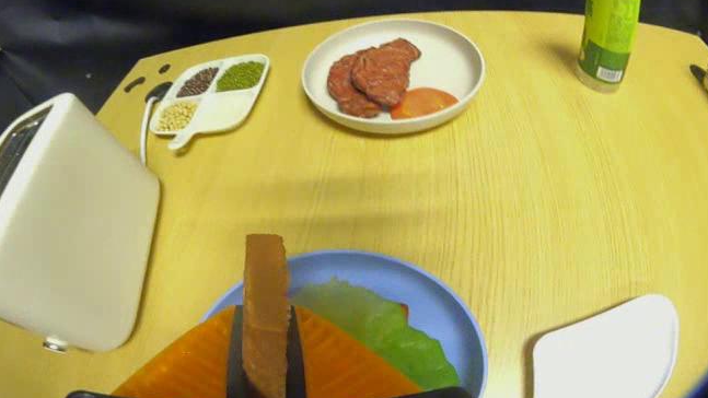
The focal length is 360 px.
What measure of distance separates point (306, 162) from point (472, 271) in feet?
0.616

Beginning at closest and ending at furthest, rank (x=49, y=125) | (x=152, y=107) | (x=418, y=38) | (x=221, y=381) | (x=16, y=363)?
(x=221, y=381) → (x=49, y=125) → (x=16, y=363) → (x=418, y=38) → (x=152, y=107)

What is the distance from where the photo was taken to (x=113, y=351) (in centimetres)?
23.5

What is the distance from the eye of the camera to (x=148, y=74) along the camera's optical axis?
52.7 cm

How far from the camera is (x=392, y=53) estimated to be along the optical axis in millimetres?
378

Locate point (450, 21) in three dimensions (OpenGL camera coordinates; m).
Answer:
(0.157, 0.288, -0.455)

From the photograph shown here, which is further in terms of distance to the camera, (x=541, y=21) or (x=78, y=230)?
(x=541, y=21)

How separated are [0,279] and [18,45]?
81.0 centimetres

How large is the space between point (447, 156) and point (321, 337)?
0.777 feet

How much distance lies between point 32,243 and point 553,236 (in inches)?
14.51

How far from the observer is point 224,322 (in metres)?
0.126

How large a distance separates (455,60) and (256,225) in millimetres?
306

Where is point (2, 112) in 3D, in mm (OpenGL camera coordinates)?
(-798, 220, -506)

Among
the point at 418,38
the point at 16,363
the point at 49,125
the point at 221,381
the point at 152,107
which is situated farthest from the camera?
the point at 152,107

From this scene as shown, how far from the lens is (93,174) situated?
223mm

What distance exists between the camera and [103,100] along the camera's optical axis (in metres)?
0.698

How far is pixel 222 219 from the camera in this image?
310mm

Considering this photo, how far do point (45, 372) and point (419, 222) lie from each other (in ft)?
1.303

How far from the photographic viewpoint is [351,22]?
49.4 centimetres

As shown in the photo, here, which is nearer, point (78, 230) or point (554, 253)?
point (78, 230)

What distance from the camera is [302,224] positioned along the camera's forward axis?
297 mm

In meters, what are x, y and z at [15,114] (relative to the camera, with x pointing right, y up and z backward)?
(-0.786, 0.220, -0.543)

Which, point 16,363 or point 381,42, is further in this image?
point 381,42
